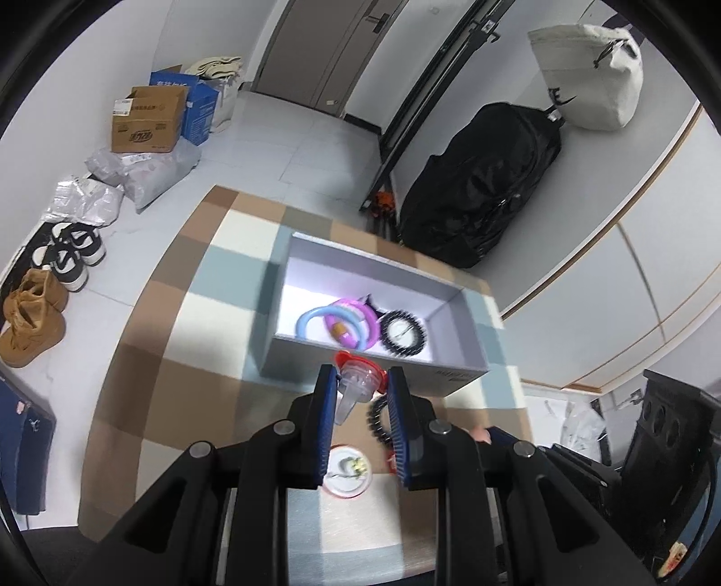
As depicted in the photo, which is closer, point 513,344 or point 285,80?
point 513,344

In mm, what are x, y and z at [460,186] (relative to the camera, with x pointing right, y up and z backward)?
(198, 238, -487)

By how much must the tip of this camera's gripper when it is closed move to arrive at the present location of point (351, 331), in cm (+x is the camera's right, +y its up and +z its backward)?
(-0.7, 1.4, -11.2)

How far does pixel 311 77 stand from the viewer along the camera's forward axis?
1.694m

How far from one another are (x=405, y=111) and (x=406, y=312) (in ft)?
6.936

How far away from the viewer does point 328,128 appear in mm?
1747

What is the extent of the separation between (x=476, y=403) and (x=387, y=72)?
8.041 feet

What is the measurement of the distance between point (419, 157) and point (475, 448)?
4.300 feet

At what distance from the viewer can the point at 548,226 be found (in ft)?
1.429

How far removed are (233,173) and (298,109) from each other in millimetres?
1317

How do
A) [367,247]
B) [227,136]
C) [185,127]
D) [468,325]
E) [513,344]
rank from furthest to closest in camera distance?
[227,136] > [185,127] > [513,344] > [367,247] > [468,325]

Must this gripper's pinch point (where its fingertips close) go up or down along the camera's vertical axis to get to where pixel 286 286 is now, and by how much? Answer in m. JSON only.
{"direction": "up", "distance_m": 0.054}

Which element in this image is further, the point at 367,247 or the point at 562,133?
the point at 562,133

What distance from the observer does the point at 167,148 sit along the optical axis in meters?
0.685

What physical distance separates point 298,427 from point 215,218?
264 millimetres

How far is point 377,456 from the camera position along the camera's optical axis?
197mm

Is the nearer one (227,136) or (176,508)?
(176,508)

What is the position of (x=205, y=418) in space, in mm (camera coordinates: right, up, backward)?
(-105, -76, -158)

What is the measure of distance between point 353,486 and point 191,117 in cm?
128.5

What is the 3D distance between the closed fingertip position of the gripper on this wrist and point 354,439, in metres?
0.096

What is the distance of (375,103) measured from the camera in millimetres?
1904

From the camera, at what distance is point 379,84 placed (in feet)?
5.756

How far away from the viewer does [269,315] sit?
0.221m

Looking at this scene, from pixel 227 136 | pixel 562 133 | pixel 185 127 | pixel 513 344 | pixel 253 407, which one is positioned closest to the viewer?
pixel 253 407

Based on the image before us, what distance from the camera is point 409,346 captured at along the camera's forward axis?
0.277 meters

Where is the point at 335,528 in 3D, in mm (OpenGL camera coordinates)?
(-17, -155, -148)

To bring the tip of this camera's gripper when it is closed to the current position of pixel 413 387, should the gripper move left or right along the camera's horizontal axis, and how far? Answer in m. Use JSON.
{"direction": "right", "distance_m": 0.046}
